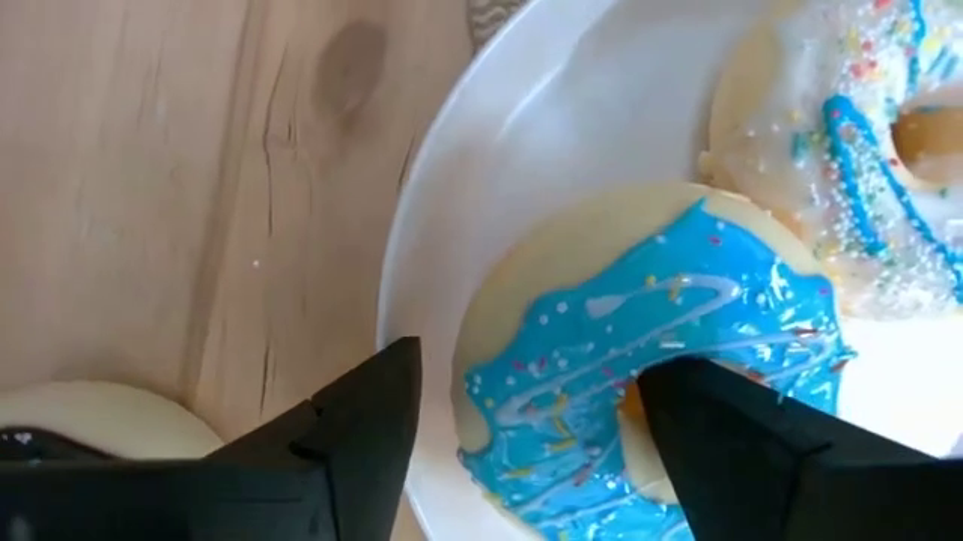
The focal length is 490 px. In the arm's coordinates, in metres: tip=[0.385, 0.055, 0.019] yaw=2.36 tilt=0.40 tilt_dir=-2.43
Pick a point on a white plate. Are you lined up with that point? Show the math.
White plate: at (574, 114)
Where the gripper would land: (537, 356)
Gap right in the picture ≈ 0.012 m
Gap up in the picture ≈ 0.060 m
Picture right, in the arm's axes = (cos(yaw), sin(yaw)) = (cos(2.36), sin(2.36)) = (-0.710, 0.704)
Picture up, in the arm's axes = (-sin(yaw), cos(yaw)) = (-0.704, -0.710)
Move = gap right * picture right + gap up * picture up = 0.012 * (-0.710, 0.704) + 0.060 * (-0.704, -0.710) = (-0.051, -0.034) m
New position = tip + move = (0.385, 0.055) + (-0.051, -0.034) = (0.334, 0.021) m
Distance to move = sqrt((-0.051)^2 + (-0.034)^2) = 0.061 m
Lined up (within 0.02 m)? 0.061 >= 0.02, so no
